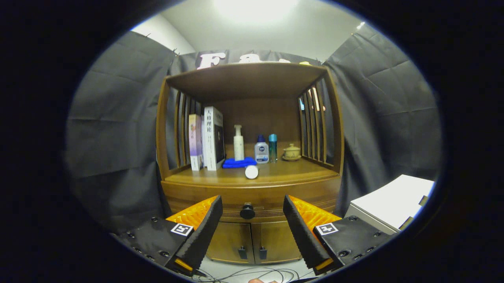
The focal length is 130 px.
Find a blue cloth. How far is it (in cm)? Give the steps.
Location: (230, 163)
Endpoints: (223, 164), (255, 161)
Size in the image = √((255 - 223)² + (164 - 161)²) = 32 px
Real size ≈ 12.9 cm
Distance = focal length · real size / size in the image = 130 · 12.9 / 32 = 52.4 cm
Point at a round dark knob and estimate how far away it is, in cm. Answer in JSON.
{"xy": [247, 213], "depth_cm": 26.9}
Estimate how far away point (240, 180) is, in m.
0.339
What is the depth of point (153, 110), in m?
0.710
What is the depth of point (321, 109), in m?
0.405
